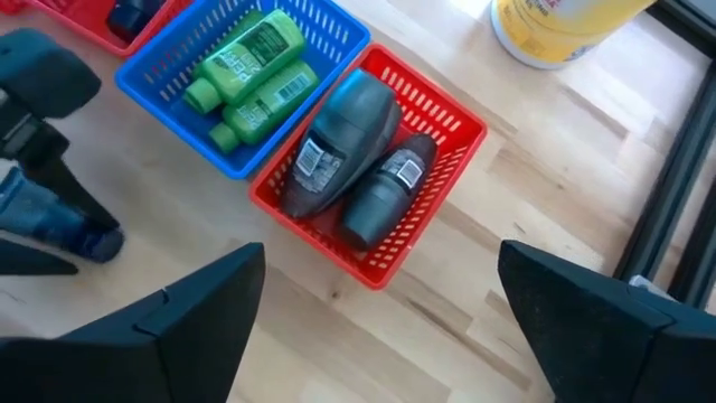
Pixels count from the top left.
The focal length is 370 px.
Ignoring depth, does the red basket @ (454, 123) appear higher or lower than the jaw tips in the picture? In the picture, the red basket @ (454, 123) appears higher than the jaw tips.
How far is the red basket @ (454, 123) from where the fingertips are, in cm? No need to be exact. 21 cm from the fingertips.
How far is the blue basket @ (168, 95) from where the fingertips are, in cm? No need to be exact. 26 cm from the fingertips.
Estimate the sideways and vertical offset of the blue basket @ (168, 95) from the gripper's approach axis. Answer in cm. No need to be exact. The gripper should go 16 cm left and 3 cm up.
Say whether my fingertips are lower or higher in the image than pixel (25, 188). The fingertips are lower in the image.
